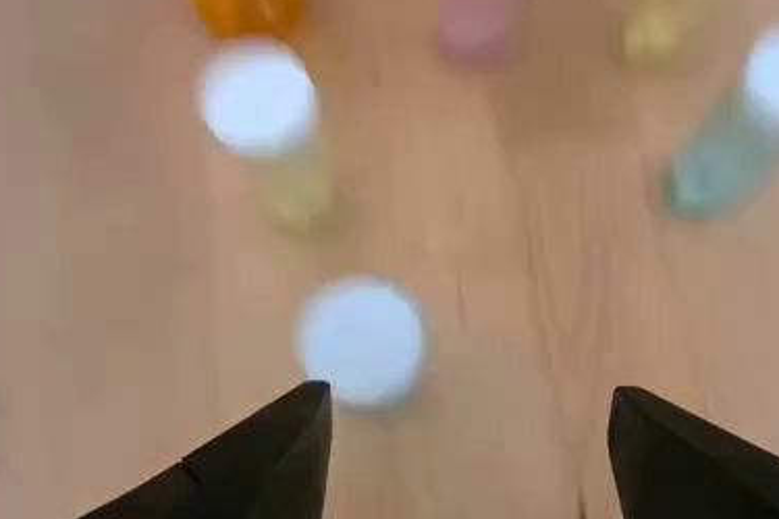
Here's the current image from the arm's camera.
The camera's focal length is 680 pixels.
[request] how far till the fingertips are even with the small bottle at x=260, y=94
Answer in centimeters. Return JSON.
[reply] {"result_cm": 6.1}
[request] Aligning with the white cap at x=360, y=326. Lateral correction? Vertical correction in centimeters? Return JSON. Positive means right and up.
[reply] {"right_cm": -2.1, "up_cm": 0.4}
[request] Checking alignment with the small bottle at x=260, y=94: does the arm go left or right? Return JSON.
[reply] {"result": "left"}
